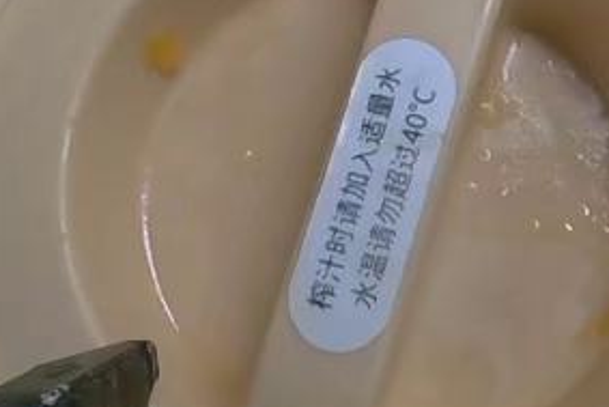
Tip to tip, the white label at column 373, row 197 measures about 40 mm.
